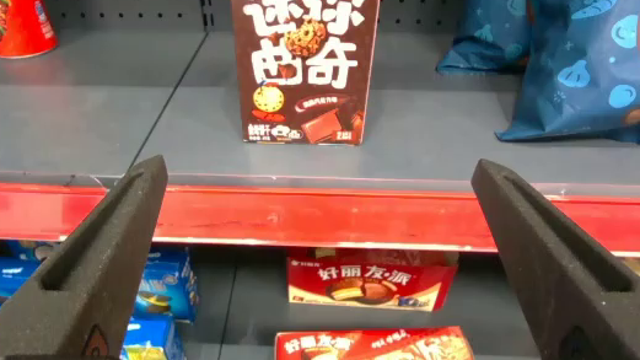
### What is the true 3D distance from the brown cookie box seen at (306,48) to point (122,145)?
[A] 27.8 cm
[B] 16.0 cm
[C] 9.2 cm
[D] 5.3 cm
B

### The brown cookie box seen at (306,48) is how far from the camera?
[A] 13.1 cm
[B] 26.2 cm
B

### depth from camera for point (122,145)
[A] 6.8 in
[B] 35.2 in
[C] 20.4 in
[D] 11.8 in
D

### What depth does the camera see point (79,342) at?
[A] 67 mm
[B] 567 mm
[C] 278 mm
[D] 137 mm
A

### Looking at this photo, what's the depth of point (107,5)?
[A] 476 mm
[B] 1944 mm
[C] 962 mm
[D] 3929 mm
A

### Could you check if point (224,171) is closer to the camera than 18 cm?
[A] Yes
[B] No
B

